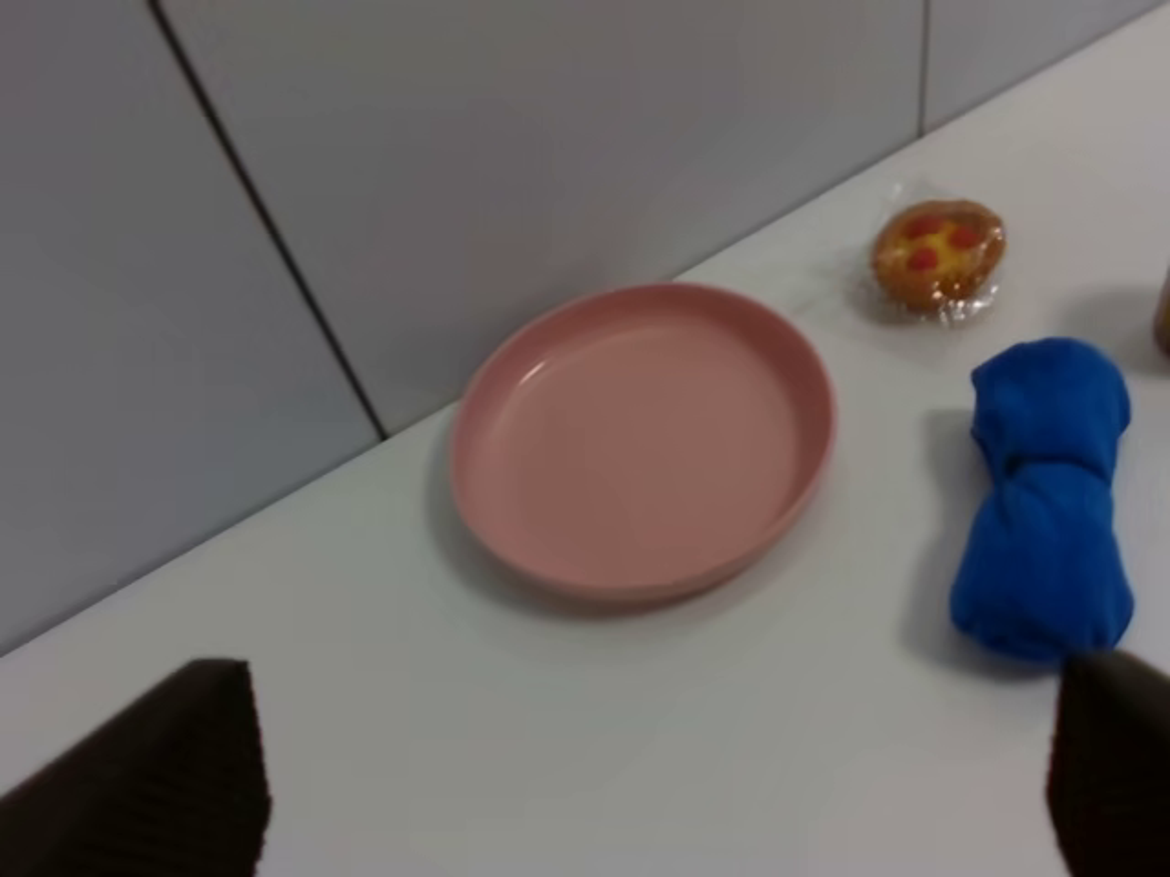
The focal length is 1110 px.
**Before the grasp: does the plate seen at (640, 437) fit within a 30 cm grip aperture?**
yes

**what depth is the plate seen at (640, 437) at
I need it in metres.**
about 0.574 m

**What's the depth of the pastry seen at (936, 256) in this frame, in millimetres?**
about 598 mm

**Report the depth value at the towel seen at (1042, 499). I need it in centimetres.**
about 45.4 cm

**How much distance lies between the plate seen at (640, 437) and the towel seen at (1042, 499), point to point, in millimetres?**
about 198 mm

